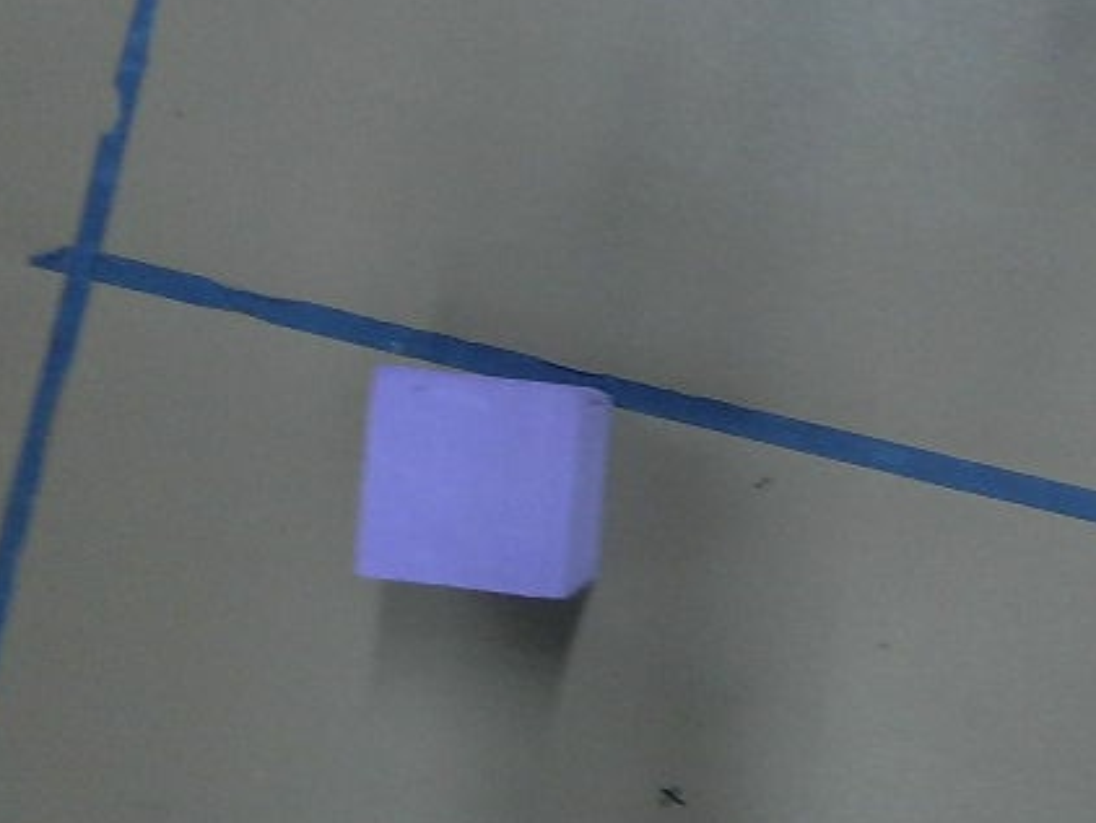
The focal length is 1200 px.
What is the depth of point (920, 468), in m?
0.391
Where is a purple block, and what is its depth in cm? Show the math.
Pixel: (481, 484)
Opposite edges: (470, 589), (495, 377)
Apparent size = √((495 − 470)² + (589 − 377)²) = 213 px
Real size ≈ 6.0 cm
Depth = focal length × real size / apparent size = 1200 × 6.0 / 213 = 33.8 cm
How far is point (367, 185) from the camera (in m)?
0.401
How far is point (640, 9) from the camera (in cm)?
40.0
